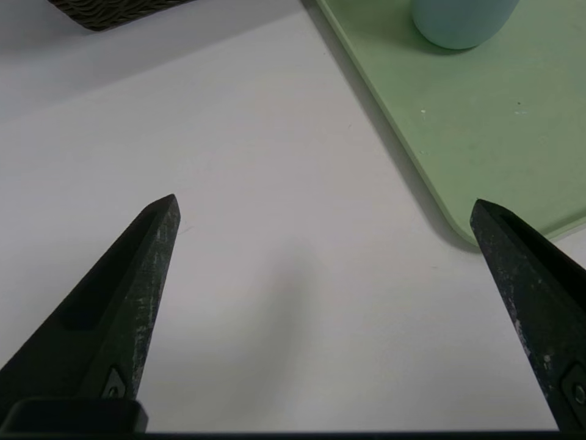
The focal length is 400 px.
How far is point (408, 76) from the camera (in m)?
0.266
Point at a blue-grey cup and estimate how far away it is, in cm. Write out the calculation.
Location: (458, 23)
Edge pixels: (415, 24), (503, 24)
Size in the image = 503 - 415 = 88 px
True size ~ 5.4 cm
Depth = focal length * true size / size in the image = 400 * 5.4 / 88 = 24.5 cm
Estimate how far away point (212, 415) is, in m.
0.206
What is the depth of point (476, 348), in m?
0.211
